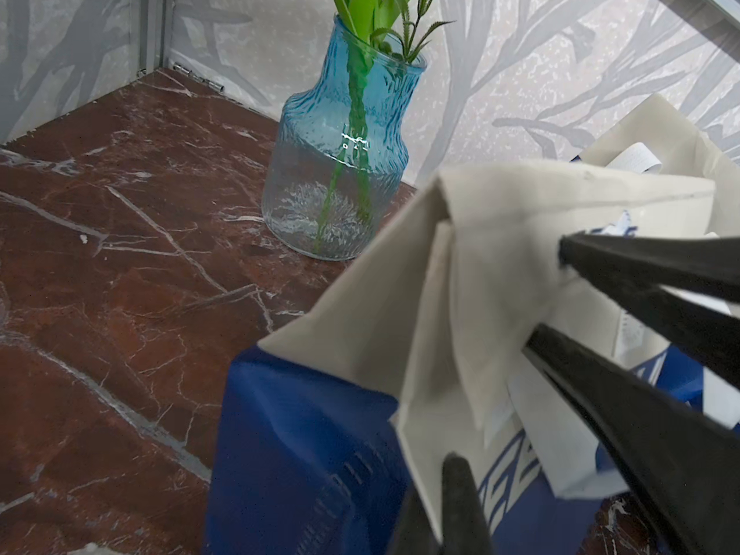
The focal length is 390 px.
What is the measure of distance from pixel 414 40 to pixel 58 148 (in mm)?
323

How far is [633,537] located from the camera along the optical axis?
0.322 metres

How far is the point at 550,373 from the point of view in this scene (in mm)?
89

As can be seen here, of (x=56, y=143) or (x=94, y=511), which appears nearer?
(x=94, y=511)

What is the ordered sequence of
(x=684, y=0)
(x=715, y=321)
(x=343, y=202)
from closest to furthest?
(x=715, y=321) → (x=343, y=202) → (x=684, y=0)

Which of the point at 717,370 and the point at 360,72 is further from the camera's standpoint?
the point at 360,72

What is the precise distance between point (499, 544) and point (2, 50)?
1.714ft

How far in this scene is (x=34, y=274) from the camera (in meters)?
0.312

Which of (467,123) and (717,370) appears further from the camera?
(467,123)

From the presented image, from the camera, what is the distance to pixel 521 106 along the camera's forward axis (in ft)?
1.727

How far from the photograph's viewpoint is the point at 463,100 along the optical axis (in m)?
0.537

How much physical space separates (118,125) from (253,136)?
13.1cm

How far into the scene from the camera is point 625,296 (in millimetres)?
100

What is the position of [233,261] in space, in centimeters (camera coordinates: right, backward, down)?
(-11.6, -37.6, -1.4)

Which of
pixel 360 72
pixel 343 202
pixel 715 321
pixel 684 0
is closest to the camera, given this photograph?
pixel 715 321

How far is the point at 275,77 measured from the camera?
560mm

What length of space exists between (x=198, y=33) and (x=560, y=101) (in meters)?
0.495

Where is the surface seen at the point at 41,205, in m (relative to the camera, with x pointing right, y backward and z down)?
(-0.245, -0.349, -0.053)

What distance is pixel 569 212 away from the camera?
0.324ft

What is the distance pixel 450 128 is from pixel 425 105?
0.156 feet

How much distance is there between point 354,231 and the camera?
40.3cm

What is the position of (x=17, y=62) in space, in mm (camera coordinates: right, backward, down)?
(-314, -415, -186)

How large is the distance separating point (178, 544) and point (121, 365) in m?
0.112
